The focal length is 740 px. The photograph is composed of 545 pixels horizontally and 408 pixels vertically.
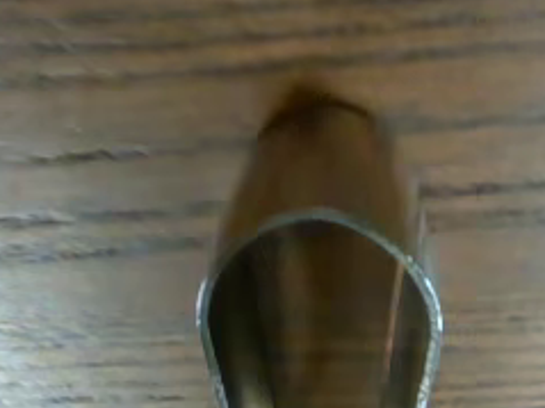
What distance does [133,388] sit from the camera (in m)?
0.091

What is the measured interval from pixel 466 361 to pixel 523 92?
0.113ft

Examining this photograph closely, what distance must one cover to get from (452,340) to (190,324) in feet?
0.100

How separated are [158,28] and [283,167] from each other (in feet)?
0.057

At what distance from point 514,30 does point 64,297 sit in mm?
55

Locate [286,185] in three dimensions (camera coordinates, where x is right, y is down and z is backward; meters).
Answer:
(0.001, -0.002, -0.071)

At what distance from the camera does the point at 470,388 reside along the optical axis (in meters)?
0.089

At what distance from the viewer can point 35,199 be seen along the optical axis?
0.078 metres

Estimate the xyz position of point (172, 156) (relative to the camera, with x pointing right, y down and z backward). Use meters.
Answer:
(-0.010, -0.005, -0.075)

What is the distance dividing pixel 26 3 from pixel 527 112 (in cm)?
4.8

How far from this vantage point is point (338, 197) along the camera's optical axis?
7.0cm

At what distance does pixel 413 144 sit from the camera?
74mm

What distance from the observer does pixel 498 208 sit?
7.7 centimetres

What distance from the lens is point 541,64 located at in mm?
69

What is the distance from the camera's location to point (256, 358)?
0.269ft

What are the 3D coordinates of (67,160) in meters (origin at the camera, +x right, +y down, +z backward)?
(-0.020, -0.004, -0.076)

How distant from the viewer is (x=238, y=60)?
7.0 cm

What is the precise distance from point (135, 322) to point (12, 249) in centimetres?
1.6
